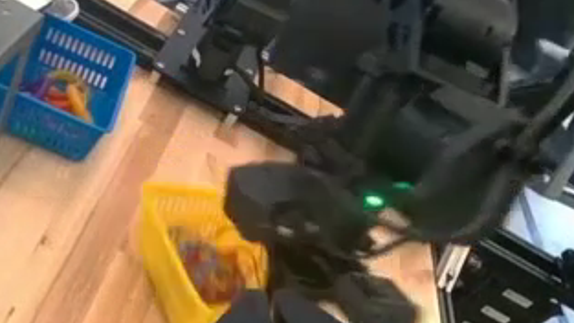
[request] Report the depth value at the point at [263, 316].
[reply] 9.1 centimeters
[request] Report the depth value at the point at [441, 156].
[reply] 32.3 centimeters
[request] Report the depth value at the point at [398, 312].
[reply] 35.8 centimeters
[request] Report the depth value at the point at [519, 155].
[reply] 33.0 centimeters
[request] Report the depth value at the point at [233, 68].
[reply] 73.6 centimeters
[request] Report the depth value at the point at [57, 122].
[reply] 51.9 centimeters
